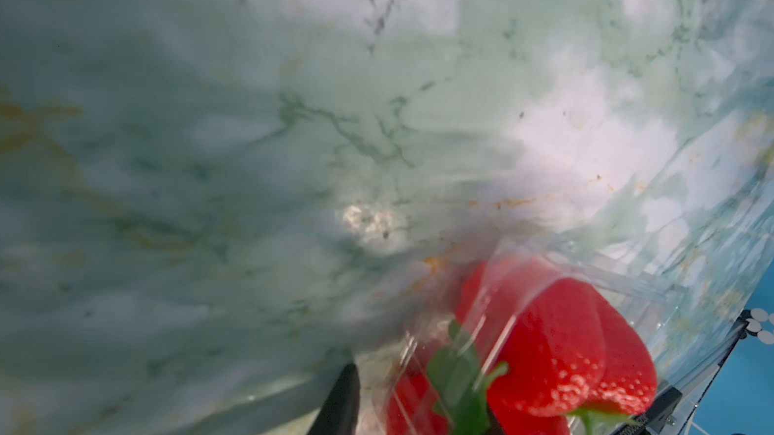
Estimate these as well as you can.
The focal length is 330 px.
The distance between the lens and the strawberry at pixel <623, 394> is 10 centimetres.
The lateral and vertical move bringing the gripper in line with the strawberry at pixel <623, 394> is 7 centimetres right and 1 centimetre down.
